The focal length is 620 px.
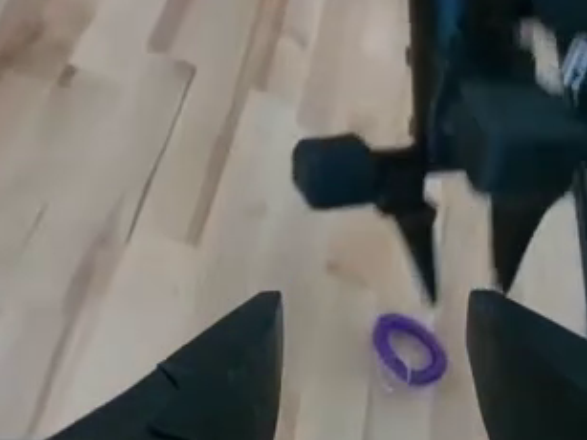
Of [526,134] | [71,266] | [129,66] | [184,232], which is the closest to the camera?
[526,134]

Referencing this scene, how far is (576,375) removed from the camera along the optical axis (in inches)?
2.84

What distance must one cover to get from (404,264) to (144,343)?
0.199 metres

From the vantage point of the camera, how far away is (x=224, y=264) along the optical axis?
0.417 meters

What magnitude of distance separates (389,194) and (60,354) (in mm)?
204

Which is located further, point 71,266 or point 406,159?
point 71,266

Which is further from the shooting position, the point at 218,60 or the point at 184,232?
the point at 218,60

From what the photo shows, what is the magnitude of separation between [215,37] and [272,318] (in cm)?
46.1

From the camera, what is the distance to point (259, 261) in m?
0.426

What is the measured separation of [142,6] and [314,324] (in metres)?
0.295

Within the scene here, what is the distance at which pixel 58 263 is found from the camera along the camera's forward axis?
38.1cm

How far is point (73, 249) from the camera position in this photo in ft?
1.274

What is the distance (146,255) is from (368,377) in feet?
0.541

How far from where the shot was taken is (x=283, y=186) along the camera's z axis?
465 millimetres

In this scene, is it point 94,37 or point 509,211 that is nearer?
point 509,211

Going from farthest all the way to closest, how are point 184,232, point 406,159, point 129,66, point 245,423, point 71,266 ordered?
1. point 129,66
2. point 184,232
3. point 71,266
4. point 406,159
5. point 245,423

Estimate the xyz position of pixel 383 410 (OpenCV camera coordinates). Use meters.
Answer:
(0.059, 0.123, 0.401)

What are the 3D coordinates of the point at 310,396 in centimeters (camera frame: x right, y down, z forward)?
(1.1, 11.0, 39.0)

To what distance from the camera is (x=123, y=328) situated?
0.374 metres

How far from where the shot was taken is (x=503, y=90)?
286mm

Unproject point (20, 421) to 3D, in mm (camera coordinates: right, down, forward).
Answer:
(-142, 105, 332)

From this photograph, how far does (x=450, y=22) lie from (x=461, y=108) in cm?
4.2

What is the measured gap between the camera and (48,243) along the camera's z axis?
0.385 meters
